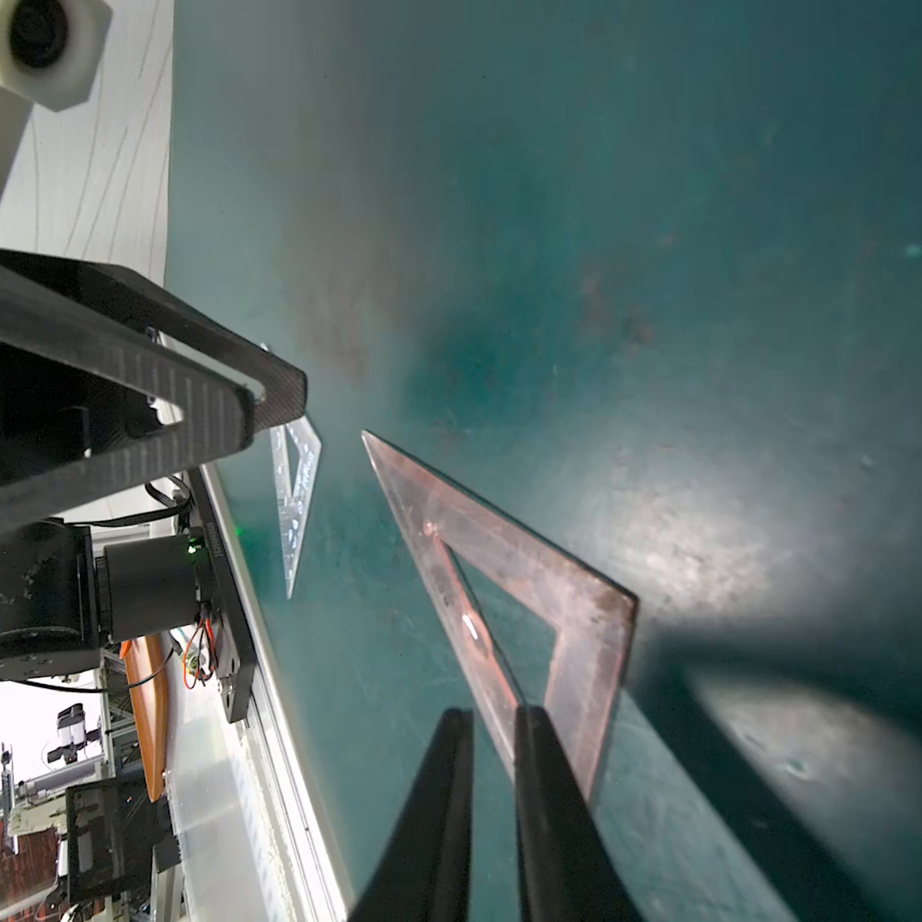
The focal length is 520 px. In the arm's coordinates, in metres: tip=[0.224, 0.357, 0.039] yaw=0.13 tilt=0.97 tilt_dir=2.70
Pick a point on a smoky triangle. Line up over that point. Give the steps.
Smoky triangle: at (590, 624)
Where the gripper would land: (587, 696)
Gap right in the image ~ 0.001 m
Gap up in the image ~ 0.015 m
Image right, in the arm's axes = (cos(yaw), sin(yaw)) = (cos(0.13), sin(0.13)) = (0.992, 0.130)
Image up, in the arm's axes = (-sin(yaw), cos(yaw)) = (-0.130, 0.992)
Move = gap right * image right + gap up * image up = 0.001 * (0.992, 0.130) + 0.015 * (-0.130, 0.992) = (-0.001, 0.015) m
Target = tip + move = (0.224, 0.357) + (-0.001, 0.015) = (0.223, 0.372) m
Distance to move = sqrt((-0.001)**2 + 0.015**2) = 0.015 m
Lined up before moving (within 0.02 m)? 0.015 < 0.02, so yes
